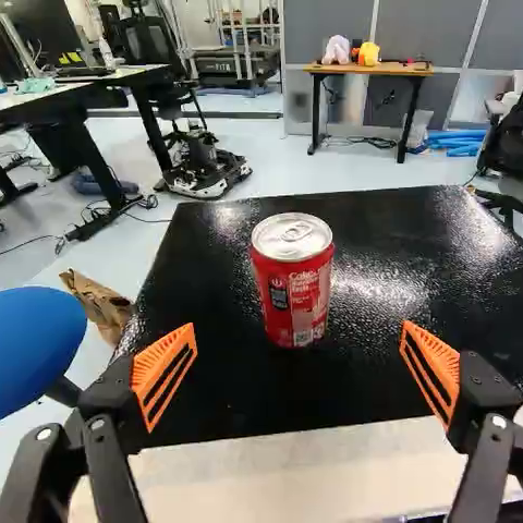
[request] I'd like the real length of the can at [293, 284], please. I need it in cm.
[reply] 11.3 cm
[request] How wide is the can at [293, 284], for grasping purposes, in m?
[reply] 0.054 m
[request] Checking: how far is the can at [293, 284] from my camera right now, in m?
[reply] 0.174 m
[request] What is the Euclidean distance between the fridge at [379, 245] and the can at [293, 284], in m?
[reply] 0.191 m
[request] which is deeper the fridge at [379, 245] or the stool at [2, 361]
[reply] the stool
